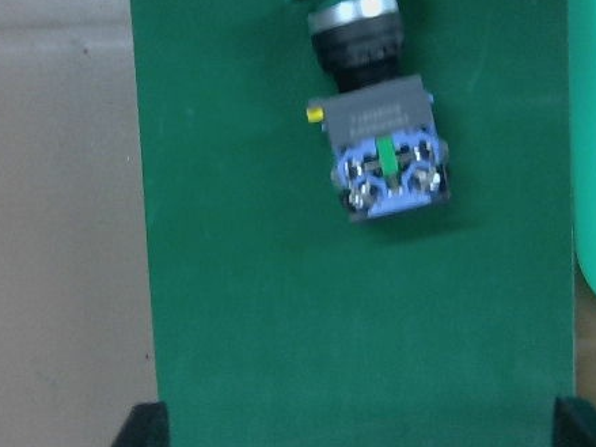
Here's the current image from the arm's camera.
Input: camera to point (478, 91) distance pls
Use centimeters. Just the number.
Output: 20.8
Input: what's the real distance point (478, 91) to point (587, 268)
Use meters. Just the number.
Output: 0.097
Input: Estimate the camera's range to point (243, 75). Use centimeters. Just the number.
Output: 21.4
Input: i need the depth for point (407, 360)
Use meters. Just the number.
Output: 0.225
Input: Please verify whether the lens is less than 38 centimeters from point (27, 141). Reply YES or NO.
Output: YES.
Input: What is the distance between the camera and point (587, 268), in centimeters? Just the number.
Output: 25.4
